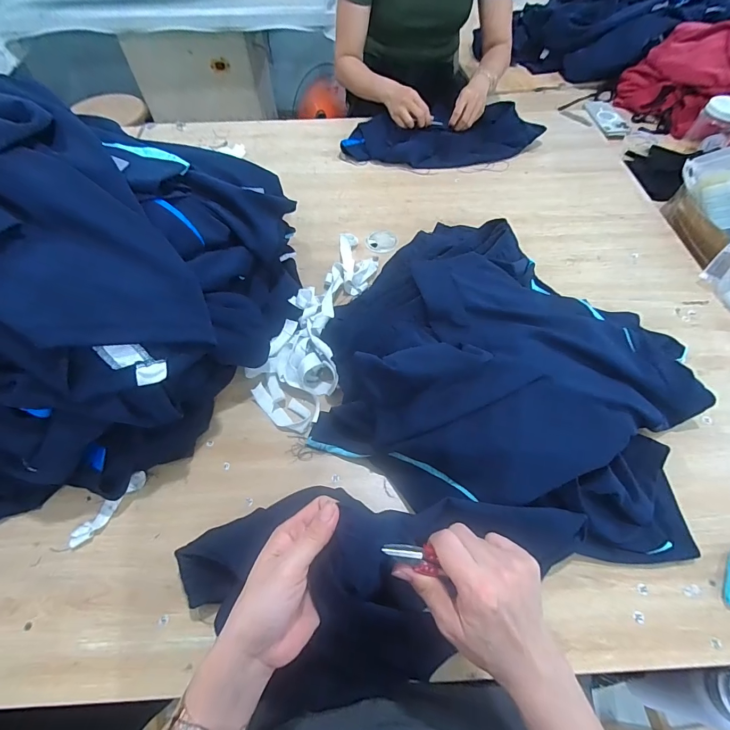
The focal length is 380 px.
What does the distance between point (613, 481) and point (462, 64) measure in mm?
1379

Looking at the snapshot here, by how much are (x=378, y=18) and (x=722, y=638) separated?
1330mm

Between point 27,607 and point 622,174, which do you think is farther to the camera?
point 622,174

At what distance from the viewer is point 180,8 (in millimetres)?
1468

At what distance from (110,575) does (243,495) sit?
0.174 meters

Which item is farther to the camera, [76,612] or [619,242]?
[619,242]

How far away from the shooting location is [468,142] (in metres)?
0.901

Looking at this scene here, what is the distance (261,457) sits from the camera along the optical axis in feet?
1.772

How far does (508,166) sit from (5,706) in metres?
1.199

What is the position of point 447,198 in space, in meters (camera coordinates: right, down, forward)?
(0.178, -0.362, 0.827)

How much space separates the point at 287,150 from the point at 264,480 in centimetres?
80.8

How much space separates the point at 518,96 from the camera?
110.5 centimetres

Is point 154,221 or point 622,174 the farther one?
point 622,174

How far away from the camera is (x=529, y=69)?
1.212 metres

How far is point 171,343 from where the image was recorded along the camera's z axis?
422 millimetres

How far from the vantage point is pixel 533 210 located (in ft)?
2.683

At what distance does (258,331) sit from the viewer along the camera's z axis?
0.528 m

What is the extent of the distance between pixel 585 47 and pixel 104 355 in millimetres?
1493

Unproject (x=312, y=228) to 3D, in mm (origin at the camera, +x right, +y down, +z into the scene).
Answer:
(-110, -282, 789)

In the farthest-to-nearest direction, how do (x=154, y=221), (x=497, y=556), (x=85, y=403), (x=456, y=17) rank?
(x=456, y=17)
(x=154, y=221)
(x=85, y=403)
(x=497, y=556)

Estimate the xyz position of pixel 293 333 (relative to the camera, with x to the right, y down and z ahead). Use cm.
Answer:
(-11.5, -5.1, 62.0)

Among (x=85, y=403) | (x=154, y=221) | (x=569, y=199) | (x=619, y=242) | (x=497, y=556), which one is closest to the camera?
(x=497, y=556)

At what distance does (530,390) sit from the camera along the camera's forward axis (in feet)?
1.519
